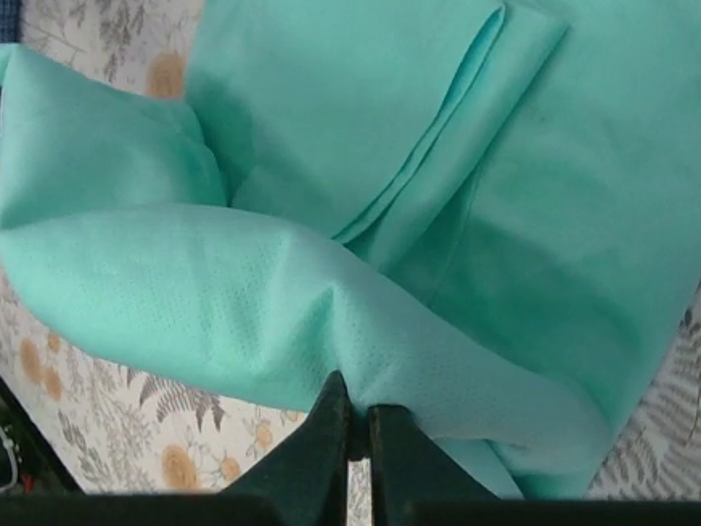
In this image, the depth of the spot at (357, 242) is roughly 252 mm.
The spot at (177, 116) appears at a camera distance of 282 mm.
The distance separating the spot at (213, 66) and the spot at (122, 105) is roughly 74 mm.
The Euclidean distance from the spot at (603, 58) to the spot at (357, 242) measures 108 mm.
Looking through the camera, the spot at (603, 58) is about 200 mm away.
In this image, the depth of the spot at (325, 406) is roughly 114 mm.
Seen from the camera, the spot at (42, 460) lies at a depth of 539 mm.
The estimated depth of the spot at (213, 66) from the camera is 307 mm.
